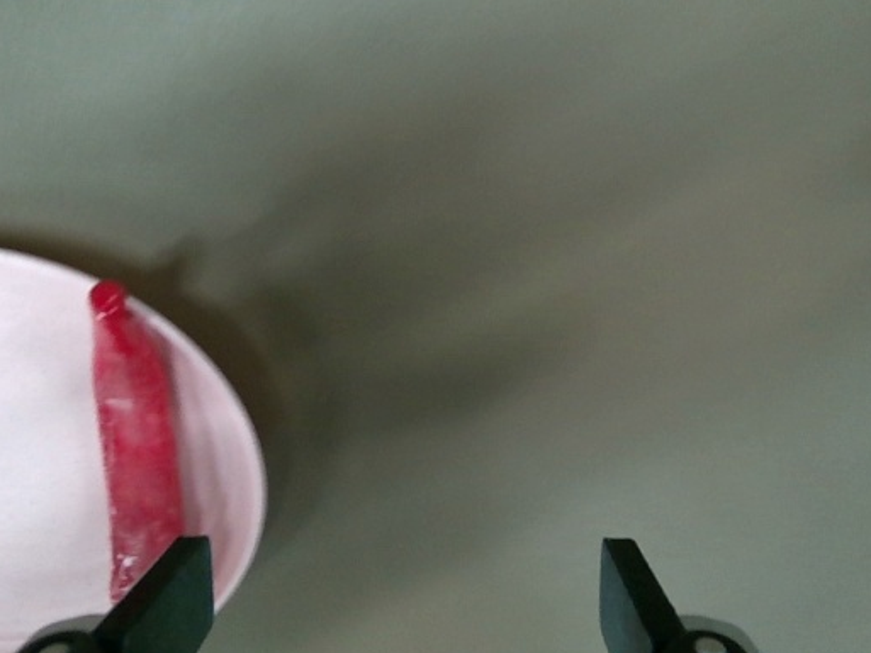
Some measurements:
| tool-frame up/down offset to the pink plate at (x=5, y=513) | 3 cm down |
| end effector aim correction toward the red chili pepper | 10 cm left and 2 cm up |
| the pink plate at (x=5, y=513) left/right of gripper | left |
